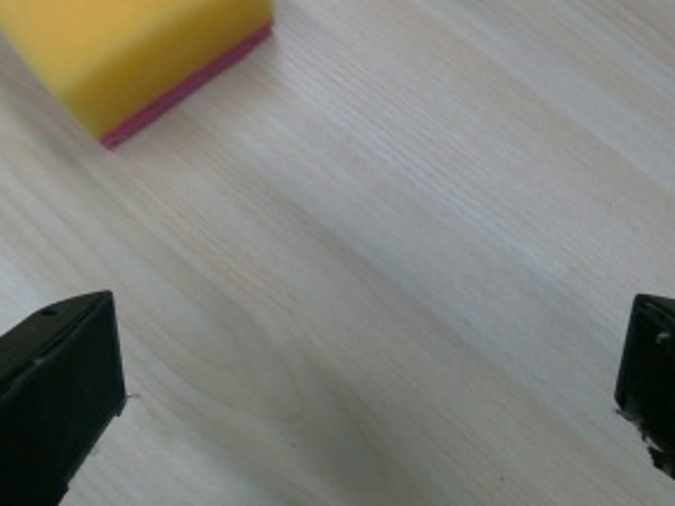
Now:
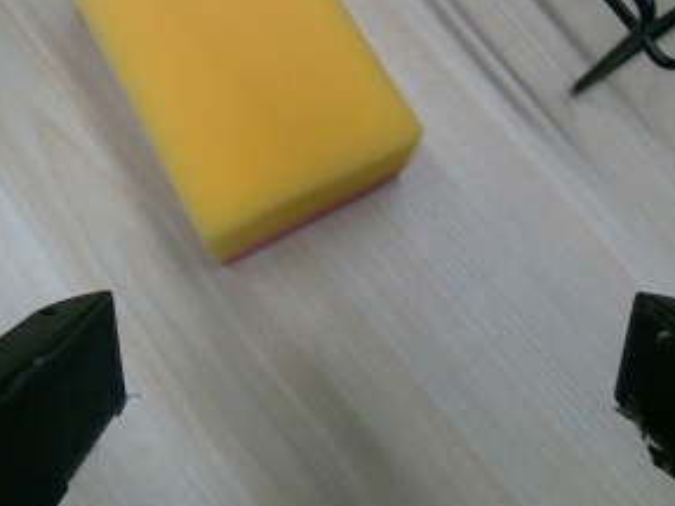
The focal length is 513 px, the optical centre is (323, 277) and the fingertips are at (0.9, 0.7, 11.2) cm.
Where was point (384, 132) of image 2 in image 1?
out of view
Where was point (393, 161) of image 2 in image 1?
[250, 2]
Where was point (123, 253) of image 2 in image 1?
[4, 159]
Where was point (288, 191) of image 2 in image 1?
[135, 33]
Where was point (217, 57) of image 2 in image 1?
out of view
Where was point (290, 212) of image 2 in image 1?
[151, 66]
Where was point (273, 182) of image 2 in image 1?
[118, 26]
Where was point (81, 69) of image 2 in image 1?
out of view
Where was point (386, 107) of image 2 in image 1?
out of view
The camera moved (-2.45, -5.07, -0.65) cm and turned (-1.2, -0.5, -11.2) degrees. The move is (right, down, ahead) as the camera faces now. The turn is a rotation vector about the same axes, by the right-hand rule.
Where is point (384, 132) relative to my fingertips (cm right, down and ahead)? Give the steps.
Match in image 1: out of view, so can't triangulate
Depth ≈ 14.1 cm
Right of the camera = (x - centre x) × depth / focal length = (384 - 323) × 14.1 / 513 = 1.7 cm
Down from the camera = (y - centre y) × depth / focal length = (132 - 277) × 14.1 / 513 = -4.0 cm
Offset = (right, down, depth) - fingertips = (1.7, -4.0, 14.1) - (0.9, 0.7, 11.2) = (0.8, -4.7, 2.9) cm
If I closed now, would that point be between the fingertips? no
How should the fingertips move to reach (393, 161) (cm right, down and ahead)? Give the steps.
Match in image 1: (250, 2)
Lens distortion: small
Corrected for the turn = (250, 2) rotated by (1.2, 0.5, 11.2) degrees = (310, -20)
Disparity in y = -20 - 161 = -181 px
Pixels from centre = -20 - 277 = -297 px
Depth = (focal length × move down - pixels from centre × move ahead) / disparity = (513 × (-5.07) - (-297) × (-0.65)) / (-181) = (-2600.91 - 193.05) / (-181) = -2793.96 / (-181) = 15.4 cm
Right of the camera = (x - centre x) × depth / focal length = (393 - 323) × 15.4 / 513 = 2.1 cm
Down from the camera = (y - centre y) × depth / focal length = (161 - 277) × 15.4 / 513 = -3.5 cm
Offset = (right, down, depth) - fingertips = (2.1, -3.5, 15.4) - (0.9, 0.7, 11.2) = (1.2, -4.2, 4.2) cm
If I closed now, would that point be between the fingertips? no
